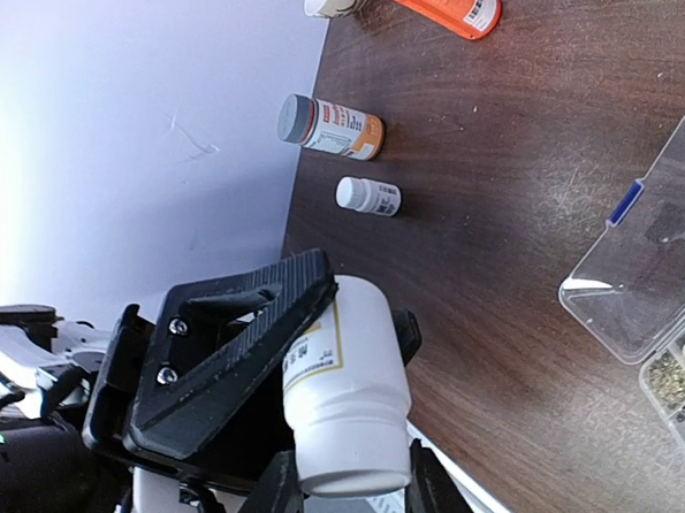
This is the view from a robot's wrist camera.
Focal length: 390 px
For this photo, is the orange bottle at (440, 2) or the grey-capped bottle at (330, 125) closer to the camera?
the orange bottle

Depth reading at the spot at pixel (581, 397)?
approximately 20.4 centimetres

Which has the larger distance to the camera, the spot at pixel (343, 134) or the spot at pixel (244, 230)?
the spot at pixel (244, 230)

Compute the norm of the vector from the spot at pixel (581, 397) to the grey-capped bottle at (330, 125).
approximately 32.8 centimetres

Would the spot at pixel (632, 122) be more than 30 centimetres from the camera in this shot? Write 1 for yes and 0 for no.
0

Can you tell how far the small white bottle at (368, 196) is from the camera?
approximately 36.7 centimetres

